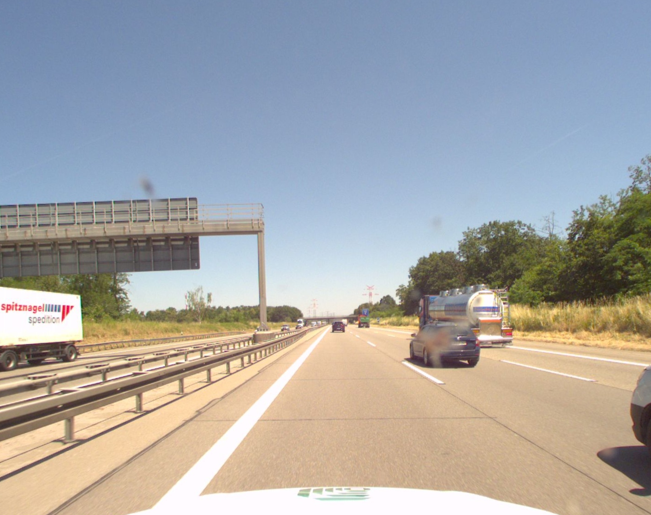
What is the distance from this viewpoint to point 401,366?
14829 mm

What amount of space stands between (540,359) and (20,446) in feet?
54.1

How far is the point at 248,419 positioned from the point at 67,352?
80.5 feet

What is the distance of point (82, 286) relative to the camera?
68751 millimetres

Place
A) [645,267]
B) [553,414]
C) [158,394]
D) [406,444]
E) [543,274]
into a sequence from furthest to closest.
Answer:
[543,274], [645,267], [158,394], [553,414], [406,444]

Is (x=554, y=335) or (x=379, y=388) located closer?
(x=379, y=388)

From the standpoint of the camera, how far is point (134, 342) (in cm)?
4988

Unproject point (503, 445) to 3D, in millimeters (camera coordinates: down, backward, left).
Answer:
(2234, -5141, -2155)

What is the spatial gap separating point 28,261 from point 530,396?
3057 centimetres

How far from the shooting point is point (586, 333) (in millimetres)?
27085

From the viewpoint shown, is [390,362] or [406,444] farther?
[390,362]

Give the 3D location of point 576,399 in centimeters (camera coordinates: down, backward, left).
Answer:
(266, -814, -476)

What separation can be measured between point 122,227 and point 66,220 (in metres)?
3.38

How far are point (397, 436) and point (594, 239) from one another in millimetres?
44866

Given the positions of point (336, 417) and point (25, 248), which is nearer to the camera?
point (336, 417)

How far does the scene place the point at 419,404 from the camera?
7917 millimetres

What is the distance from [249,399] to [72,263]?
24940 mm

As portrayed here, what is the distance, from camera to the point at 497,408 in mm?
7423

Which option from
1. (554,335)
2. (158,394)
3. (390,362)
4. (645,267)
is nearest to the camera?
(158,394)

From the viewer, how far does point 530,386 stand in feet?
32.1

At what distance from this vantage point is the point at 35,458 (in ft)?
16.0

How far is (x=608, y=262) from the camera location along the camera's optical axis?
38119mm

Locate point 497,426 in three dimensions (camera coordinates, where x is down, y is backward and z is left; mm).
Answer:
(2371, -6085, -2456)
